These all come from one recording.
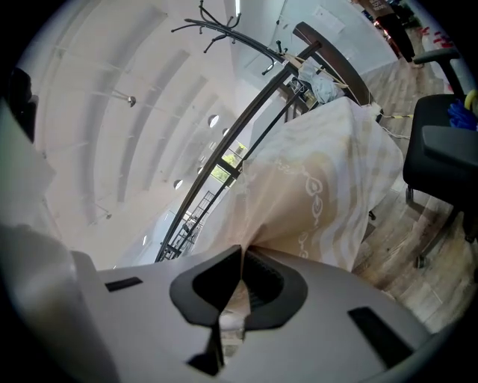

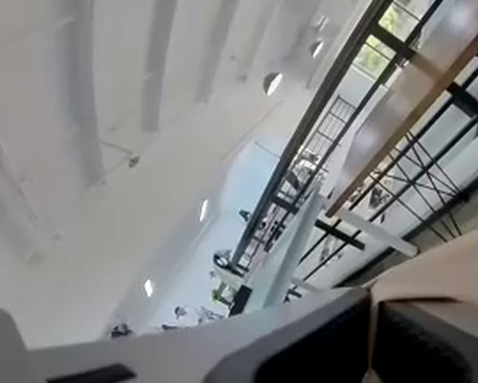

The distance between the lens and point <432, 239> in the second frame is 1.23 m.
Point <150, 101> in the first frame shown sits 2.12 m from the camera.
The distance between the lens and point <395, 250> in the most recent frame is 1.60 m.
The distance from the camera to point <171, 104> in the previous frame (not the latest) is 2.82 m.
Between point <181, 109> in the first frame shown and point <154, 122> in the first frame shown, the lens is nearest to point <154, 122> in the first frame shown.
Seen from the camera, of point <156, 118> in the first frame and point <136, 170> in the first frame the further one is point <136, 170> in the first frame.
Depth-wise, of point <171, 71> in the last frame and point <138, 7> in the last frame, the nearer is point <138, 7> in the last frame.
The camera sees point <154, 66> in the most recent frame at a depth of 4.41 m.
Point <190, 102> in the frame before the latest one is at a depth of 3.41 m.
